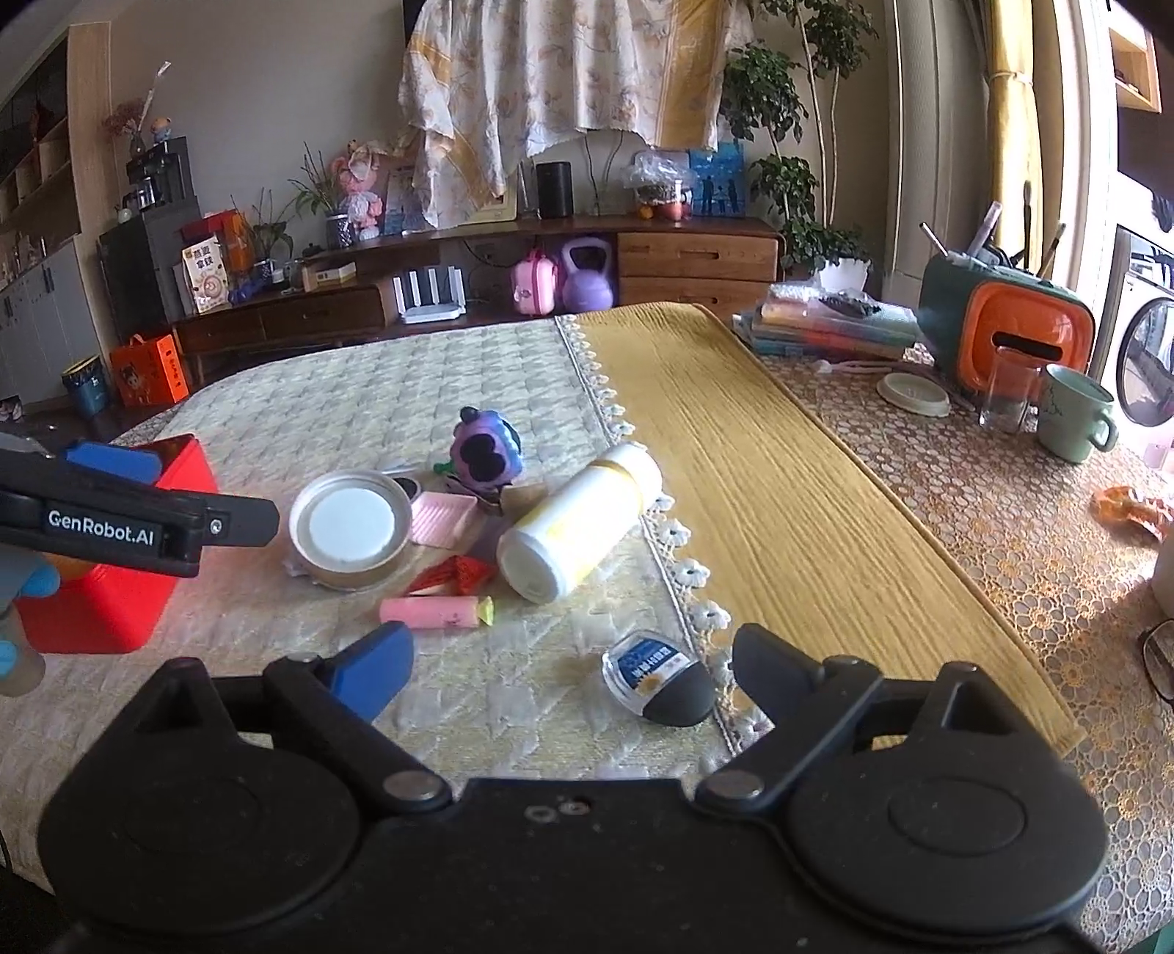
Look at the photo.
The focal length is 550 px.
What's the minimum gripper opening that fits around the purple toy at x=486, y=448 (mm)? Just about 48 millimeters.
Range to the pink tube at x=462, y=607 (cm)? Looks like 26 centimeters.
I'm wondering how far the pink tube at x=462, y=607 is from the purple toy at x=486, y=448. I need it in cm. ~12 centimeters
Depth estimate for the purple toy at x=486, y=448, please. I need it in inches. The depth is 13 inches.
